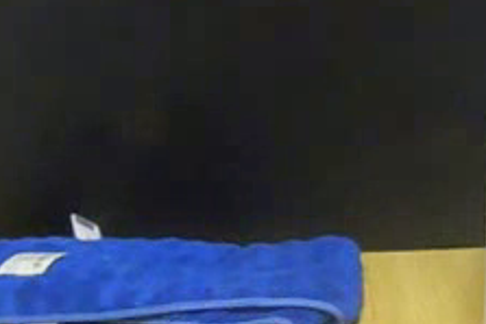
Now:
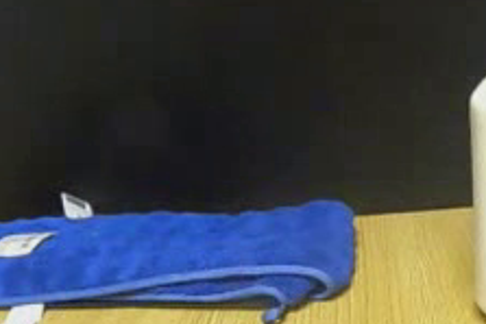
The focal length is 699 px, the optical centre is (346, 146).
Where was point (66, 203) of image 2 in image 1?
[75, 223]
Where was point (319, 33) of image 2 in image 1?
[339, 72]
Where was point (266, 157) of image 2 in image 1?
[278, 189]
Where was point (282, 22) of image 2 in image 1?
[303, 60]
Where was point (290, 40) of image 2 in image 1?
[310, 77]
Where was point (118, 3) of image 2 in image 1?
[143, 30]
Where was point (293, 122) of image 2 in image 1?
[307, 157]
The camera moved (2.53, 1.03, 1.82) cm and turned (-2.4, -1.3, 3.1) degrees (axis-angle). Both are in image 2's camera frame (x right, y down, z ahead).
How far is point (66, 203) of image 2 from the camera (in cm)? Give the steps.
Match in image 1: (75, 223)
Lens distortion: too large to triangulate
Estimated depth ≈ 66.3 cm
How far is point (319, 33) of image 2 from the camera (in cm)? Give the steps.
Match in image 1: (339, 72)
Lens distortion: too large to triangulate
Estimated depth ≈ 58.6 cm
